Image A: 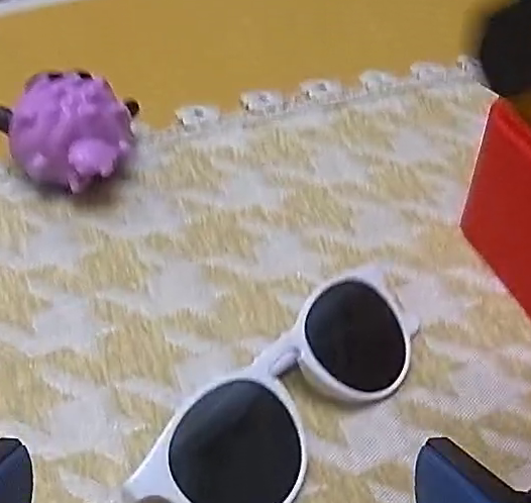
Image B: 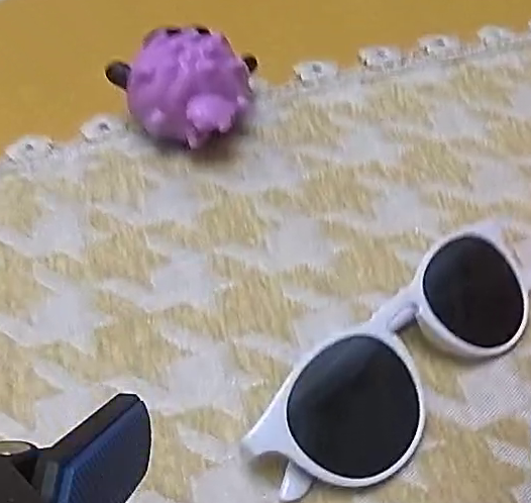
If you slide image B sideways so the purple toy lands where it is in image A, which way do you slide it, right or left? Left.
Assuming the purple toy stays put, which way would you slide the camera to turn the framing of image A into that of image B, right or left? Left.
